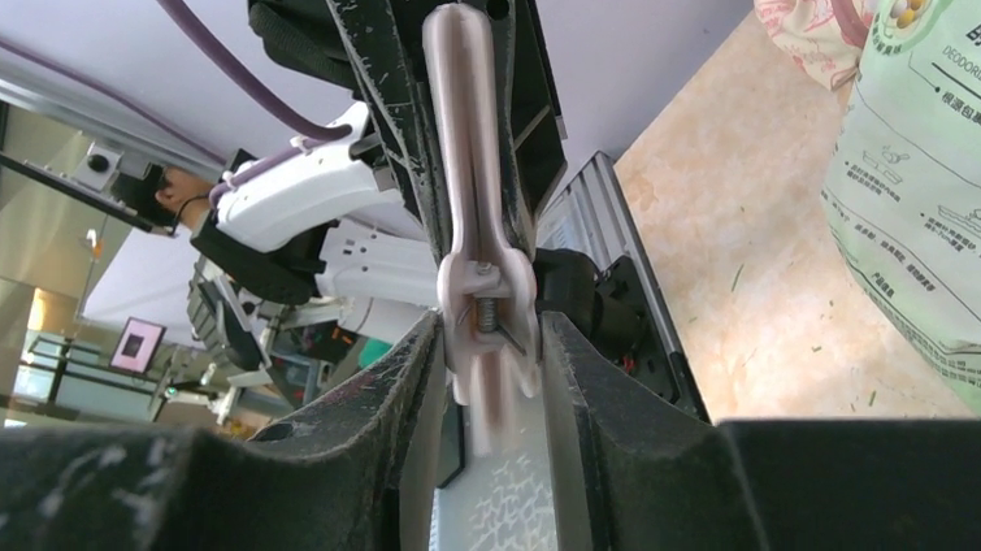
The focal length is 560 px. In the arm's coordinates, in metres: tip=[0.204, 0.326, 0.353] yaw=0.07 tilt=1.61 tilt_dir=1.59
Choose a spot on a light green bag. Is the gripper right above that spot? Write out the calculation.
Light green bag: pixel (942, 194)
Spot straight below the gripper: (497, 320)
Offset right in the picture ≈ 0.082 m
Offset up in the picture ≈ 0.107 m
Picture right, in the arm's axes = (cos(yaw), sin(yaw)) = (cos(0.07), sin(0.07)) = (0.998, 0.070)
Picture up, in the arm's axes = (-sin(yaw), cos(yaw)) = (-0.070, 0.998)
Move = offset right * picture right + offset up * picture up = 0.082 * (0.998, 0.070) + 0.107 * (-0.070, 0.998) = (0.074, 0.113) m
New position = tip + move = (0.204, 0.326) + (0.074, 0.113) = (0.278, 0.439) m
Length of the move = sqrt(0.074^2 + 0.113^2) = 0.135 m
Lined up (within 0.02 m)? 0.135 >= 0.02, so no
